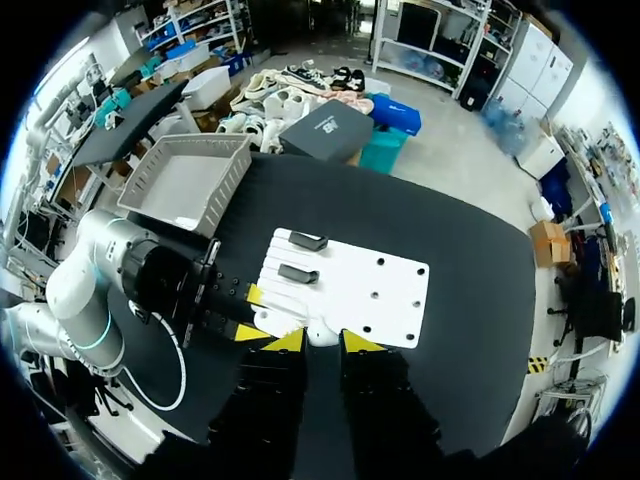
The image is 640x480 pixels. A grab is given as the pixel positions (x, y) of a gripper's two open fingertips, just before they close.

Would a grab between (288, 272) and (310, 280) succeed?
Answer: No

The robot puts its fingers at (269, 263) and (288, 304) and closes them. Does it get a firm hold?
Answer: No

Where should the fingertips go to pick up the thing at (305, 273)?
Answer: [[296, 288], [302, 265]]

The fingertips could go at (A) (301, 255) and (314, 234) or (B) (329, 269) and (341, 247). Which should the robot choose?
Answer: A

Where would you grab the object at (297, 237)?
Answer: [[305, 255], [311, 234]]

